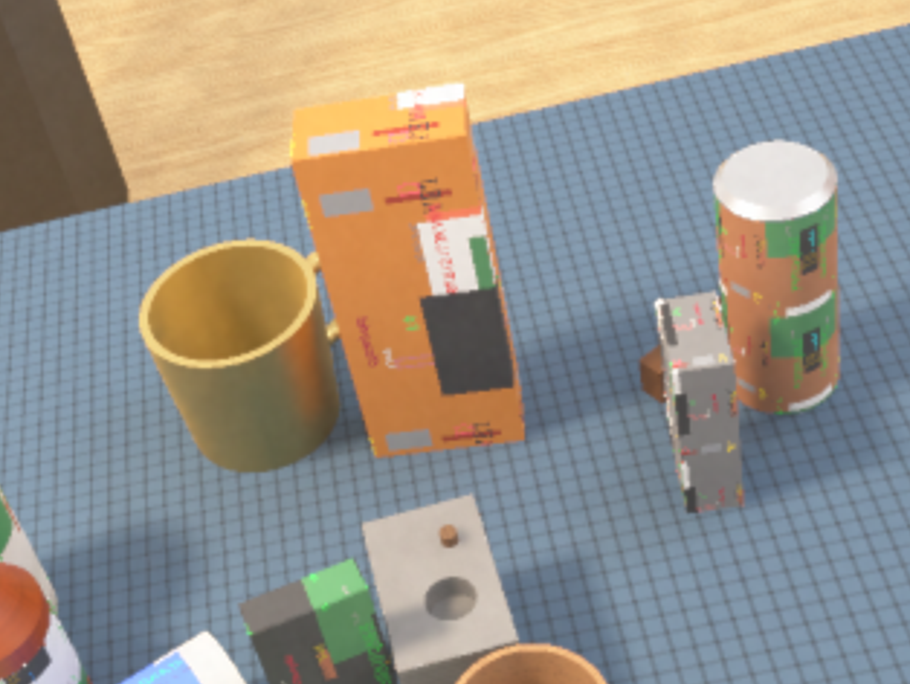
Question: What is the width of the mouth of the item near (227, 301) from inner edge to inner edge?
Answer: 8.2 cm.

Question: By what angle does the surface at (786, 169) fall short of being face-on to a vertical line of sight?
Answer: 0°.

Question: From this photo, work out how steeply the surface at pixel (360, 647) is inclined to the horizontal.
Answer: 90°.

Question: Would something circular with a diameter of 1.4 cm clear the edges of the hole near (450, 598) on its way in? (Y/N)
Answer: Y.

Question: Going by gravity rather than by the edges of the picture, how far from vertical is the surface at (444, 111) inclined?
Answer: 90°.

